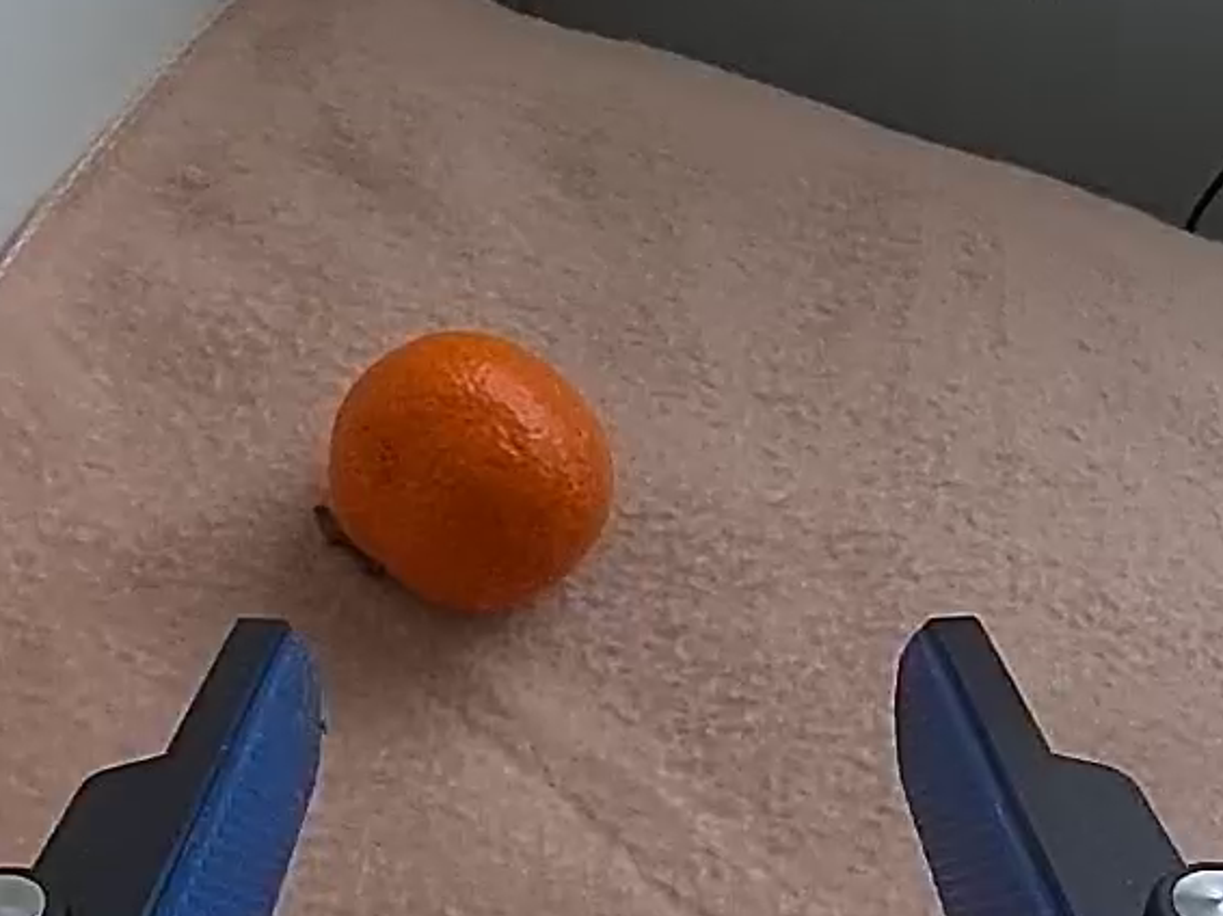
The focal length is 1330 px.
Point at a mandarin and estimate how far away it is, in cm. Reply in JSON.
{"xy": [474, 467], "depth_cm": 15.8}
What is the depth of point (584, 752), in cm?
16.1
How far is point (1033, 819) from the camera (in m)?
0.08
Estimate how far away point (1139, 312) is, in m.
0.24
